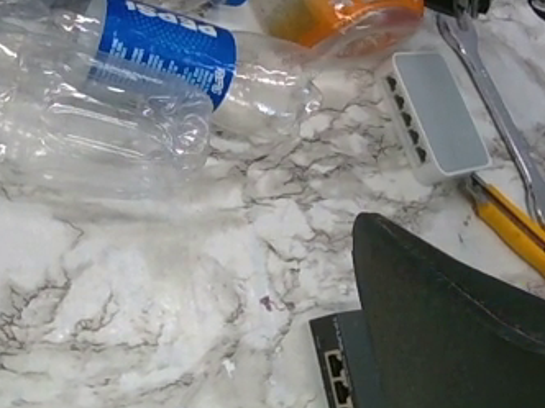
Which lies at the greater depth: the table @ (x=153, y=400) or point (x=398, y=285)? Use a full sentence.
As for the table @ (x=153, y=400) and point (x=398, y=285), the farther away is the table @ (x=153, y=400).
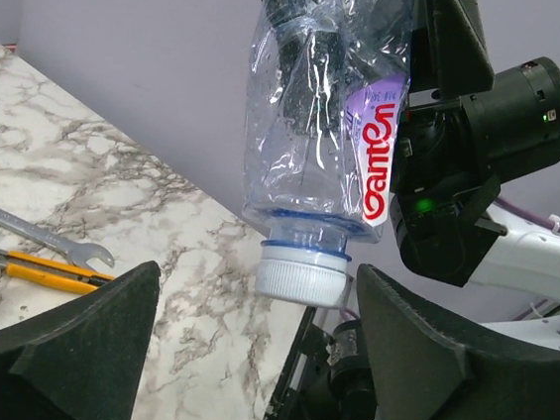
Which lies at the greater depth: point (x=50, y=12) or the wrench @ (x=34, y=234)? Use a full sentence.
As for point (x=50, y=12) and the wrench @ (x=34, y=234), the farther away is point (x=50, y=12).
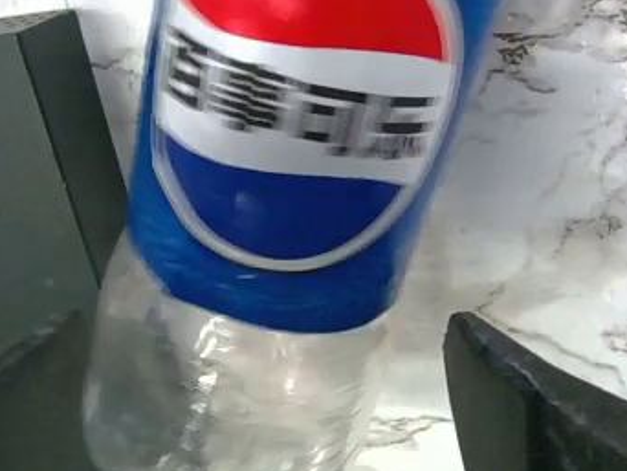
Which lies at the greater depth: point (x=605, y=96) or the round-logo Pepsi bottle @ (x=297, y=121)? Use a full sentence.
As for point (x=605, y=96) and the round-logo Pepsi bottle @ (x=297, y=121), the farther away is point (x=605, y=96).
